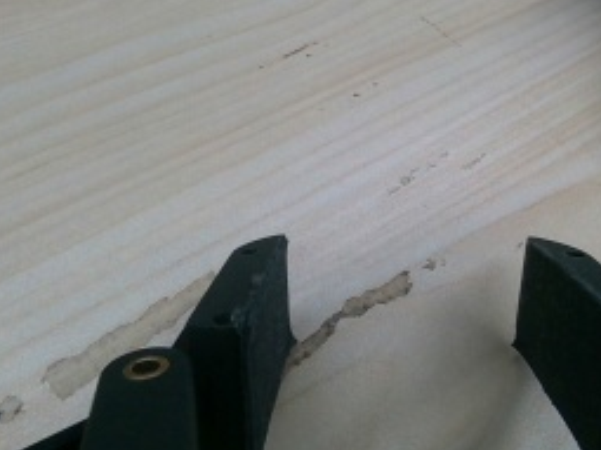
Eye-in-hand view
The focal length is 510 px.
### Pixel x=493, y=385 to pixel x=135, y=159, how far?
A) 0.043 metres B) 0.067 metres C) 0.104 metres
C)

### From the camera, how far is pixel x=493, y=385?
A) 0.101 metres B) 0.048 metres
A)

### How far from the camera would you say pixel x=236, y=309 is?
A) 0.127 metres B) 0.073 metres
B)

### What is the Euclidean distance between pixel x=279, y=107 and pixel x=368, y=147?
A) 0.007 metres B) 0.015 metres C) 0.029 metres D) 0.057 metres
C)

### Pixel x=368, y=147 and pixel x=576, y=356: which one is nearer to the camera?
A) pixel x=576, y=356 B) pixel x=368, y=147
A)

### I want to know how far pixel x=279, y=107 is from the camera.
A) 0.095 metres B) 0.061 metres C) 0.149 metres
C)

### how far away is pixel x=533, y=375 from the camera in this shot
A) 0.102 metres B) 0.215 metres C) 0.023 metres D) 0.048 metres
A)

